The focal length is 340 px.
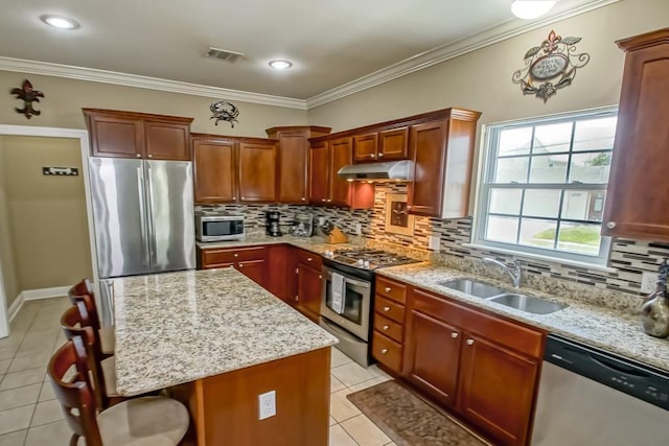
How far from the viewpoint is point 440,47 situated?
2.89 meters

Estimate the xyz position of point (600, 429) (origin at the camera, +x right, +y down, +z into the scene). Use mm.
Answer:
(1250, 973, 1597)

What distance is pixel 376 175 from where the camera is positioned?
3.07 meters

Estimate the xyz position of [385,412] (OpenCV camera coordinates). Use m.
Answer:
(0.36, 1.36, 2.44)

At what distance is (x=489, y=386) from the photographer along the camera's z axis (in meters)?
2.09

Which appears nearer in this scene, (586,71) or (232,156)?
(586,71)

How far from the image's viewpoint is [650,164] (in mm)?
1649

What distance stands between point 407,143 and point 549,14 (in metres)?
1.27

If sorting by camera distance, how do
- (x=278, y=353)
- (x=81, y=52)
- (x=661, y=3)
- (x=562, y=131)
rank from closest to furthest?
1. (x=278, y=353)
2. (x=661, y=3)
3. (x=562, y=131)
4. (x=81, y=52)

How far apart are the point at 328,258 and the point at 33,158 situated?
13.6 feet

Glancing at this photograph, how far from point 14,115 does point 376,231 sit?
392cm

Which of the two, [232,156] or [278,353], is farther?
[232,156]

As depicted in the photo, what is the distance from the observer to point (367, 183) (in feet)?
12.2

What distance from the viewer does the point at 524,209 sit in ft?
8.43

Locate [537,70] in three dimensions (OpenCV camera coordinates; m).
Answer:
(1.40, -1.05, 2.34)

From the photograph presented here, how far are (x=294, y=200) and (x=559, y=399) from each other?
341cm

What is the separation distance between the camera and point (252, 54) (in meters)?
3.14

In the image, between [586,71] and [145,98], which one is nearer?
[586,71]

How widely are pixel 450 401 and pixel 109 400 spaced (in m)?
2.07

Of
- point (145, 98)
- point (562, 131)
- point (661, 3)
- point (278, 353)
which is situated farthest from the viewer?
point (145, 98)

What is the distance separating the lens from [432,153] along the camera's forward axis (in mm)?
2758

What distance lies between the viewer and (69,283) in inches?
188

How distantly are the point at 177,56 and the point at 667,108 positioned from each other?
11.8ft
